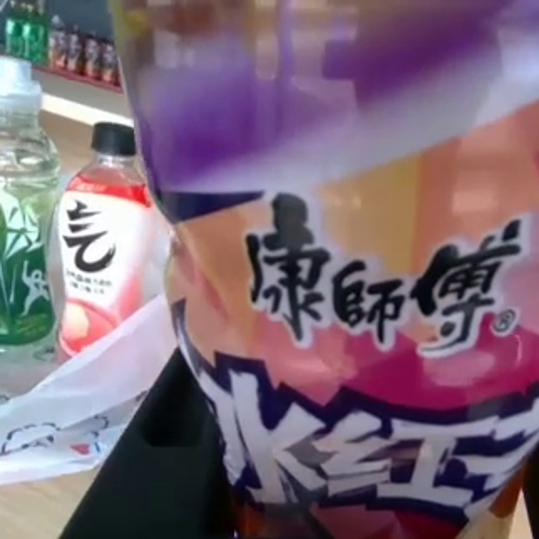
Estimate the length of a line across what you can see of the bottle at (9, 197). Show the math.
True size: about 22.4 cm
Endpoints: (5, 57), (14, 358)
Apparent size = sqrt((14 - 5)^2 + (358 - 57)^2) = 301 px
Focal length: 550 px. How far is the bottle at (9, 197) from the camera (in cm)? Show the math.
Depth = focal length * true size / apparent size = 550 * 22.4 / 301 = 40.9 cm
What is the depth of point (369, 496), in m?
0.074
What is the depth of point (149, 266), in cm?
40.6
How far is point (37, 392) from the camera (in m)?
0.335
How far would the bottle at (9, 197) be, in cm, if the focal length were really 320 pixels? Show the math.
Depth = focal length * true size / apparent size = 320 * 22.4 / 301 = 23.8 cm
